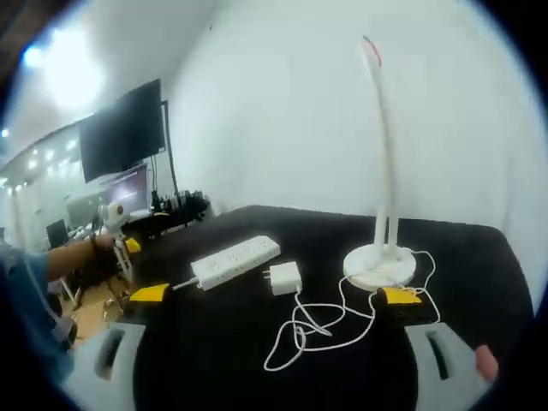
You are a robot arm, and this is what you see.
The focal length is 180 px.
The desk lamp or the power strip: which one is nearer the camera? desk lamp
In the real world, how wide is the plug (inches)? 2.0
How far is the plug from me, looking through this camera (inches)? 11.4
